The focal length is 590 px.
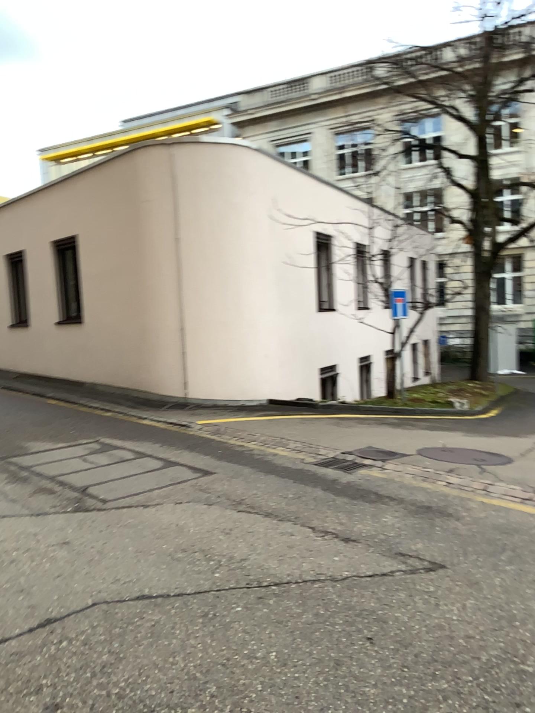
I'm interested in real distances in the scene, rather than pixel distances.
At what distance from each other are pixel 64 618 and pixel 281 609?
3.63 ft

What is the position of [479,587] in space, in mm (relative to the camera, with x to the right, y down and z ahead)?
(1181, 1327, 3273)

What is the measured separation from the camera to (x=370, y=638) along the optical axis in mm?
2799

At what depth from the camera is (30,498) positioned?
16.4 ft

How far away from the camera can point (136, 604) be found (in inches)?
123

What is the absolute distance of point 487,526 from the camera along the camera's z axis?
4250 mm

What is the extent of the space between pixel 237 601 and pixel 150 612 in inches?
18.0

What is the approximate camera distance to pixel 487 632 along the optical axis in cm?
283

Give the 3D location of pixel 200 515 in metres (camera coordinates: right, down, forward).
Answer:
(-0.51, 1.29, 4.55)

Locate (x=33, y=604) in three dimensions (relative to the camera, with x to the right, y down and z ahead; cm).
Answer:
(-124, 136, 314)

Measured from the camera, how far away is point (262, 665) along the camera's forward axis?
2600 millimetres

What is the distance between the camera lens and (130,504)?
191 inches

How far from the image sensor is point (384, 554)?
3.78m

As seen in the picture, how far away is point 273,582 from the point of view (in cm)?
340
